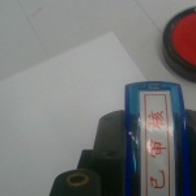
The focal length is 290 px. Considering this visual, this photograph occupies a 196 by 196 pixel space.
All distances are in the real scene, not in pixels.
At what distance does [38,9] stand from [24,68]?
63 millimetres

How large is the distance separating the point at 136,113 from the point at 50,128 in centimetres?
12.6

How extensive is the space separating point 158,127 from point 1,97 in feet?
0.544

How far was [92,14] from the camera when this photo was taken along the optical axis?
0.839 feet

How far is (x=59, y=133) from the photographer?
8.00 inches

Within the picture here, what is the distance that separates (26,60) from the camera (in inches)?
9.43

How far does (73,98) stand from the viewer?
0.216 metres

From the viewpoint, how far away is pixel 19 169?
194 mm

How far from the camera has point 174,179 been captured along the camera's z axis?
0.267 feet

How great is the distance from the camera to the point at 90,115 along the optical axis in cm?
20.7

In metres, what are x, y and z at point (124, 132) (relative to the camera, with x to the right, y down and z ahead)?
(0.009, 0.011, 0.089)

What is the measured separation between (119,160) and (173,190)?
0.069ft

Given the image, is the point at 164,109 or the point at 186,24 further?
the point at 186,24

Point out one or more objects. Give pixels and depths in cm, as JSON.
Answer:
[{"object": "stamp", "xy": [156, 152], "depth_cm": 8.4}]

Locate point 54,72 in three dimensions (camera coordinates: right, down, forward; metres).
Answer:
(-0.034, -0.020, 0.230)

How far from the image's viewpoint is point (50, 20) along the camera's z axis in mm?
258

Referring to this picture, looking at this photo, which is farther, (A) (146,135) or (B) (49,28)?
(B) (49,28)

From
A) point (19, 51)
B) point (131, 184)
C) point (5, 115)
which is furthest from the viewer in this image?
point (19, 51)
